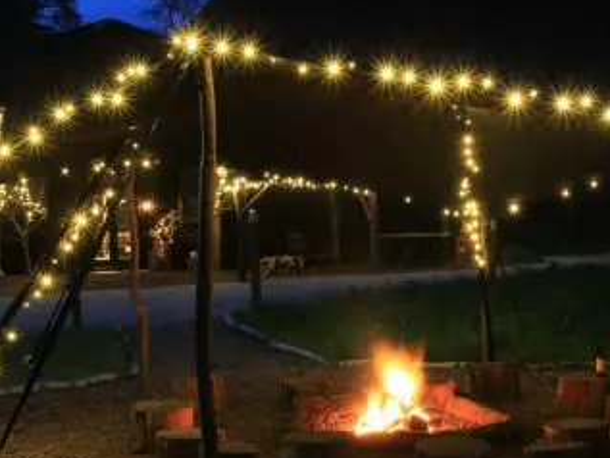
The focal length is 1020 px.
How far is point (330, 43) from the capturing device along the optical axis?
24.8 m

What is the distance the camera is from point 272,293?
1959 centimetres

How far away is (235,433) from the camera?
828cm

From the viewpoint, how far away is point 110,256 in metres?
27.4

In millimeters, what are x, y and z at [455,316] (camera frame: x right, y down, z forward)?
(2208, 1286, 14858)

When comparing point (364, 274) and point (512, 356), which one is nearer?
point (512, 356)

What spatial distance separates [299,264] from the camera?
25263 mm

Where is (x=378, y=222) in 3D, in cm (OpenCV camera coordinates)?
(197, -18, 2736)

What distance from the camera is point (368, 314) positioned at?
15371 mm

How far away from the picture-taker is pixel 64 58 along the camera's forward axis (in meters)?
27.0

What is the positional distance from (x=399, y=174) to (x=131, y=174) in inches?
594

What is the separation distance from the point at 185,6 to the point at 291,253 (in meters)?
18.6

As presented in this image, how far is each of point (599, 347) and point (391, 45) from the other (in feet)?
45.7

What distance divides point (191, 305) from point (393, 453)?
1063 centimetres

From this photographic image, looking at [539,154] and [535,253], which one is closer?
[539,154]

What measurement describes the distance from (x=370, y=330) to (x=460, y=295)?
151 inches

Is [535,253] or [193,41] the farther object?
[535,253]

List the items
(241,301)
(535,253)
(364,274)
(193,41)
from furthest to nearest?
(535,253), (364,274), (241,301), (193,41)

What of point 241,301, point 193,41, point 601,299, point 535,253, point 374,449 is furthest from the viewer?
point 535,253

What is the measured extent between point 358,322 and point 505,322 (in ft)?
6.91

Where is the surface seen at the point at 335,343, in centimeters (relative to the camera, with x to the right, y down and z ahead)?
(40, 146, 1298)

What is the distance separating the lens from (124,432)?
8.46 meters

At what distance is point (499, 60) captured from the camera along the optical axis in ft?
78.5
